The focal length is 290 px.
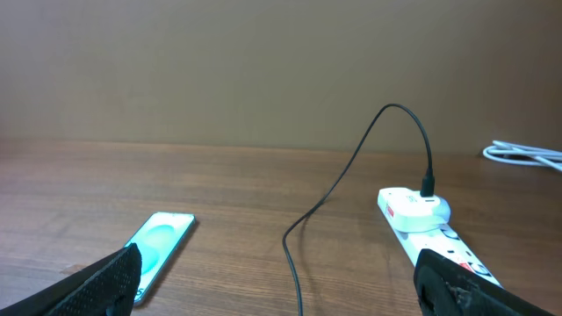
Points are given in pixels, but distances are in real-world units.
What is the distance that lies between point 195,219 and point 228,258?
9.8 cm

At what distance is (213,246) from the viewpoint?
367mm

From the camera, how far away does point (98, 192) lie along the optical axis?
0.49m

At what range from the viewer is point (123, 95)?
2.172 feet

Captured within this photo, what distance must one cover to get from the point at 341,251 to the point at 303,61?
14.82 inches

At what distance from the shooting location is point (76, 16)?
1.961 ft

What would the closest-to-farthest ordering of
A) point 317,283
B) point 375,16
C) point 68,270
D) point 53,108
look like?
1. point 317,283
2. point 68,270
3. point 375,16
4. point 53,108

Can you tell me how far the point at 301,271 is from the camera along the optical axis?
32.6 cm

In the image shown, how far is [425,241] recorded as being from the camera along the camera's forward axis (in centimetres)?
33.0

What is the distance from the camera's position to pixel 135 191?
19.42 inches

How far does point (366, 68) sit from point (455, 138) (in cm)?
24.0

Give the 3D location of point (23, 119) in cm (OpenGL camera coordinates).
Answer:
(-66.8, 9.8, -73.9)

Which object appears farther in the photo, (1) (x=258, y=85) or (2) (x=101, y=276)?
(1) (x=258, y=85)

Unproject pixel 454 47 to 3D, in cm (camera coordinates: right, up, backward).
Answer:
(32.2, 20.0, -51.7)

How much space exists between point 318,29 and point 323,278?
439 mm

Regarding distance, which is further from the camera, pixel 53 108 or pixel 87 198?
pixel 53 108

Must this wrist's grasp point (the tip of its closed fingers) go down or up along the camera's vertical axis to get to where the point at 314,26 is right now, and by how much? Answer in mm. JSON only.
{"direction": "up", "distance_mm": 281}

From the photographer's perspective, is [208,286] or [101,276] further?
[208,286]

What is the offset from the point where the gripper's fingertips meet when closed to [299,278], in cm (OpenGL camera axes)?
(2.3, -10.1, -22.2)

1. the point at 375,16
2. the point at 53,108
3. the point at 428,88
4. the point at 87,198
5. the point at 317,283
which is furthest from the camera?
the point at 53,108

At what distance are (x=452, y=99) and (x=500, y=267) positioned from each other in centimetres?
34.6

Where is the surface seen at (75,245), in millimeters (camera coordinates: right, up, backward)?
(-269, -117, -374)

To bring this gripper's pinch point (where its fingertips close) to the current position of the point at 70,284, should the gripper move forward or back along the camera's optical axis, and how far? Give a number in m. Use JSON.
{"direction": "back", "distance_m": 0.029}

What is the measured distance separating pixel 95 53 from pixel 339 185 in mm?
600

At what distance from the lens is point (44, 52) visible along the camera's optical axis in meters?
0.65

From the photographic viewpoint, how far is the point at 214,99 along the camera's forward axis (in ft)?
2.08

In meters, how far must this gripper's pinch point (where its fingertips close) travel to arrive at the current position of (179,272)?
0.28
